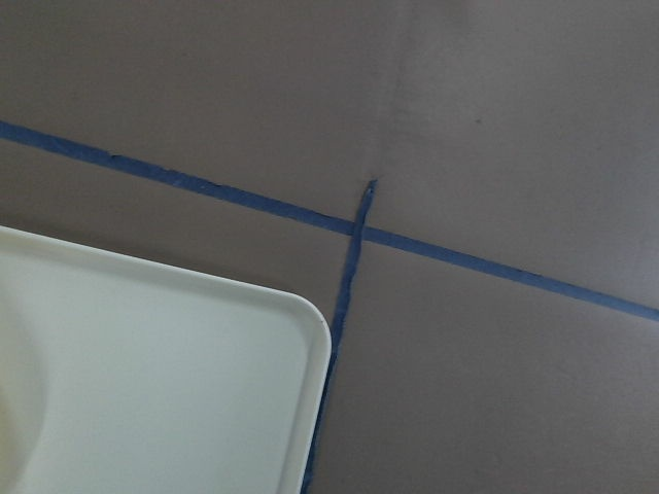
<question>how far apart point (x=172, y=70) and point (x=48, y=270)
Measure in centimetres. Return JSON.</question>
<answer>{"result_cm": 15}</answer>
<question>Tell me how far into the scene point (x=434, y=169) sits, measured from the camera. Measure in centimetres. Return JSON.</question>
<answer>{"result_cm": 36}</answer>
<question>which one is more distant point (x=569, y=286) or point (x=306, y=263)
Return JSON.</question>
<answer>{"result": "point (x=569, y=286)"}</answer>
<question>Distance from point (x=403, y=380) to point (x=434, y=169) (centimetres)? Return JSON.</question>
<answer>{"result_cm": 16}</answer>
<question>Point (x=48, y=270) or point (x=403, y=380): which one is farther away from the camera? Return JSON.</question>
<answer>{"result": "point (x=403, y=380)"}</answer>
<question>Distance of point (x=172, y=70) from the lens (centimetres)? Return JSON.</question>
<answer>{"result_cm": 31}</answer>
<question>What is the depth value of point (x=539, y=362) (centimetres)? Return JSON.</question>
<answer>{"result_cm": 37}</answer>
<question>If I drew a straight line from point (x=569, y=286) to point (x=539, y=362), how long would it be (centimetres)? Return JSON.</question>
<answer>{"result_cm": 7}</answer>
